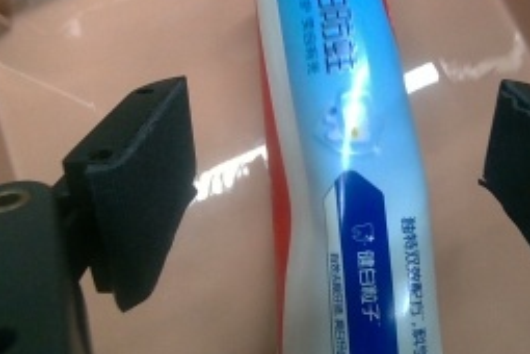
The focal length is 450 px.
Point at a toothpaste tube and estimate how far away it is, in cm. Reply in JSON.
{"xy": [339, 161], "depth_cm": 10.3}
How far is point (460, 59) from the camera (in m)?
0.150
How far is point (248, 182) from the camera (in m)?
0.144
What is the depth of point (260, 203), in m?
0.143
